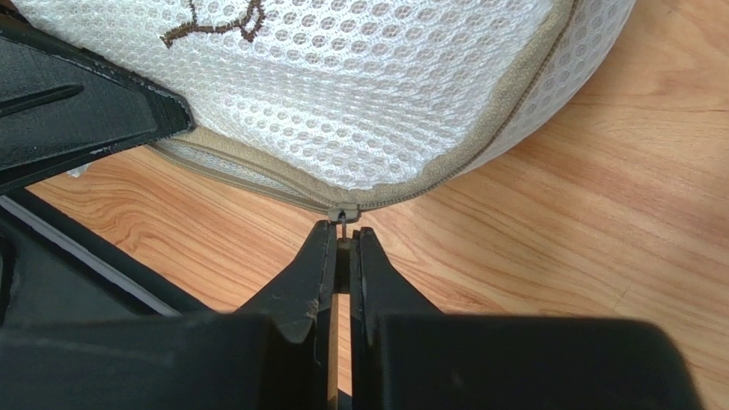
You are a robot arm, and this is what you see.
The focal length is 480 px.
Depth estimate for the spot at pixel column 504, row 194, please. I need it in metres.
The camera is 0.172 m from the spot at pixel column 504, row 194.
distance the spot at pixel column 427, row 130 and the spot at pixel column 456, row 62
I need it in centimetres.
I'd say 1.8 cm.
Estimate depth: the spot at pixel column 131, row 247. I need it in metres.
Roughly 0.258 m.
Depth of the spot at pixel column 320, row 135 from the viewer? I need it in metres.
Looks like 0.127 m.
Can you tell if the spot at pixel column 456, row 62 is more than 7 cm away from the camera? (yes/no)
yes
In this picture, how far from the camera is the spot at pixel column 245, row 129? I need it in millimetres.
It's roughly 137 mm from the lens.
